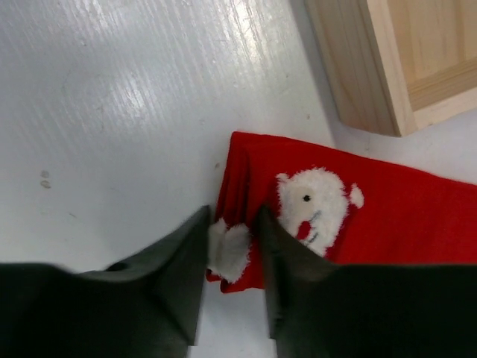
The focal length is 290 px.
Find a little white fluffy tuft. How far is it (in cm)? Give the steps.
Position in the image: (228, 252)
Edges: (228, 283), (229, 227)
Size in pixels = sqrt((229 - 228)^2 + (283 - 227)^2) = 56 px
Physical size ≈ 2.7 cm
Distance = focal length * physical size / size in pixels = 290 * 2.7 / 56 = 14.0 cm
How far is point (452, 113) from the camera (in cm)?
9.8
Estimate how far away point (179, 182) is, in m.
0.147
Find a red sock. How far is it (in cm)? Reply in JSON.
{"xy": [402, 216], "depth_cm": 15.1}
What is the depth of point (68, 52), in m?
0.128
